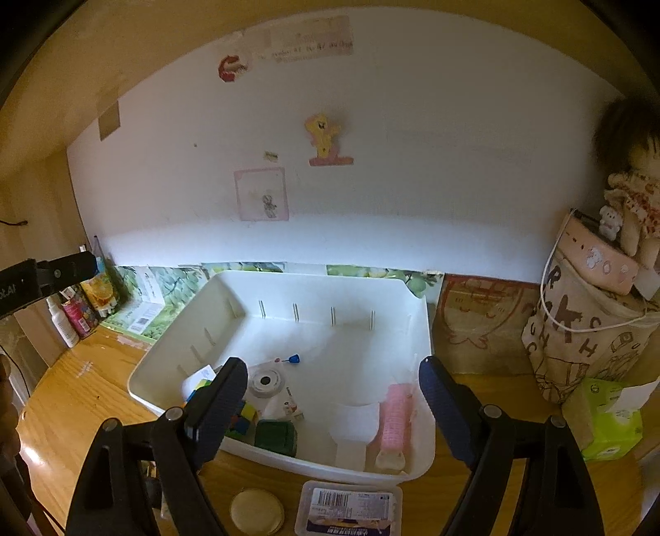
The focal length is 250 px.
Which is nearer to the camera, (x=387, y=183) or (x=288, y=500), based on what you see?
(x=288, y=500)

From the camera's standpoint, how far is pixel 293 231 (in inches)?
12.72

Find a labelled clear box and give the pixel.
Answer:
[349,509]

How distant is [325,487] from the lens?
0.578 feet

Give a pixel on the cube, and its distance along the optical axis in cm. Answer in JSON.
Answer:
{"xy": [245, 412], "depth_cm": 24.6}

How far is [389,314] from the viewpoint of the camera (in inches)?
14.15

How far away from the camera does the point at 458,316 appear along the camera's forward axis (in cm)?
34.8

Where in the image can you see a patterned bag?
(586, 330)

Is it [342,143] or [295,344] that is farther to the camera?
[295,344]

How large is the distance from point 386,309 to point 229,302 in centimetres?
25.4

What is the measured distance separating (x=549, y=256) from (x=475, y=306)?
13.8 centimetres

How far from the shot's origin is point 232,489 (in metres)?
0.192

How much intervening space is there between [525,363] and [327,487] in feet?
1.044

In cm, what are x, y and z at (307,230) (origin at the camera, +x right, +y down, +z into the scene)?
(-3.4, -7.8, 31.9)

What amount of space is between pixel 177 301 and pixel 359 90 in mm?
481

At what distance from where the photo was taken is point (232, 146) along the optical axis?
266mm

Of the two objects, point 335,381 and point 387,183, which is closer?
point 387,183

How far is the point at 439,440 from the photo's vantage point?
230 millimetres

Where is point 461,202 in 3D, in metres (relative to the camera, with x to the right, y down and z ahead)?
(0.148, -0.104, 0.257)

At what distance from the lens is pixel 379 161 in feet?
0.826
